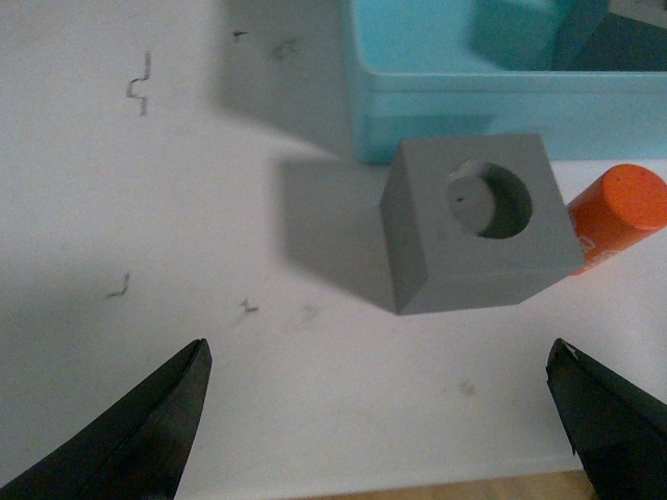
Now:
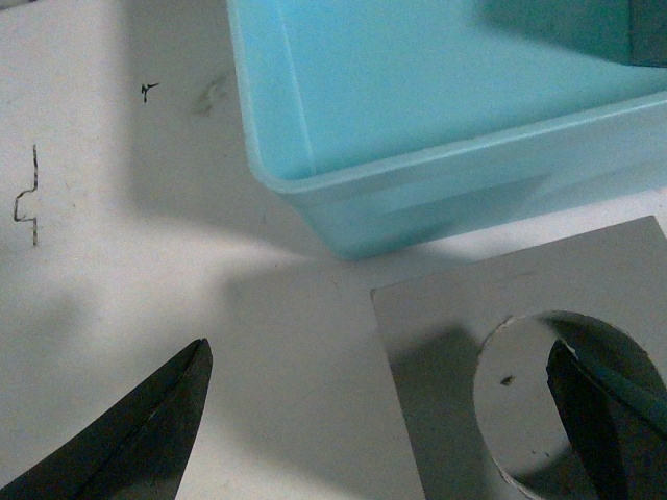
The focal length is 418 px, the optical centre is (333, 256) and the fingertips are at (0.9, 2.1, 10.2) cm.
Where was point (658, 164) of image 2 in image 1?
[553, 129]
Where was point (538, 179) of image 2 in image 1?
[489, 118]
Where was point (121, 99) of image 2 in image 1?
[218, 36]
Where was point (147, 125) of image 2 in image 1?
[236, 57]
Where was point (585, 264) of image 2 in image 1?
[504, 146]
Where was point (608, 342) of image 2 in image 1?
[508, 187]
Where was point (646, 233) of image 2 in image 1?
[534, 139]
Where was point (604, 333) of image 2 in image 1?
[507, 181]
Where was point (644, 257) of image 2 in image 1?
[531, 148]
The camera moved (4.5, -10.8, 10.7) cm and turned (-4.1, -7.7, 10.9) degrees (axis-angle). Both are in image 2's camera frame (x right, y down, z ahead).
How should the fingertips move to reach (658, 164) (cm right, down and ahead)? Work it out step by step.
Same point in image 1: (553, 129)
Lens distortion: small
With the camera's turn undone = (553, 129) rotated by (4.1, 7.7, -10.9) degrees = (603, 33)
Shift in y = 33 - 164 = -131 px
Pixels from centre = 33 - 256 = -223 px
Depth = (focal length × move down - pixels from centre × move ahead) / shift = (418 × (-10.8) - (-223) × 10.7) / (-131) = (-4514.4 - (-2386.1)) / (-131) = -2128.3 / (-131) = 16.2 cm
Right of the camera ≈ 12.8 cm
Down from the camera ≈ -3.6 cm
Offset = (right, down, depth) - fingertips = (12.8, -3.6, 16.2) - (0.9, 2.1, 10.2) = (11.9, -5.7, 6.0) cm
Between the fingers? no
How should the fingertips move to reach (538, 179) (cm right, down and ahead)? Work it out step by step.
Same point in image 1: (489, 118)
Lens distortion: small
With the camera's turn undone = (489, 118) rotated by (4.1, 7.7, -10.9) degrees = (527, 39)
Shift in y = 39 - 179 = -140 px
Pixels from centre = 39 - 256 = -217 px
Depth = (focal length × move down - pixels from centre × move ahead) / shift = (418 × (-10.8) - (-217) × 10.7) / (-140) = (-4514.4 - (-2321.9)) / (-140) = -2192.5 / (-140) = 15.7 cm
Right of the camera = (x - centre x) × depth / focal length = (538 - 333) × 15.7 / 418 = 7.7 cm
Down from the camera = (y - centre y) × depth / focal length = (179 - 256) × 15.7 / 418 = -2.9 cm
Offset = (right, down, depth) - fingertips = (7.7, -2.9, 15.7) - (0.9, 2.1, 10.2) = (6.8, -5.0, 5.5) cm
Between the fingers? no
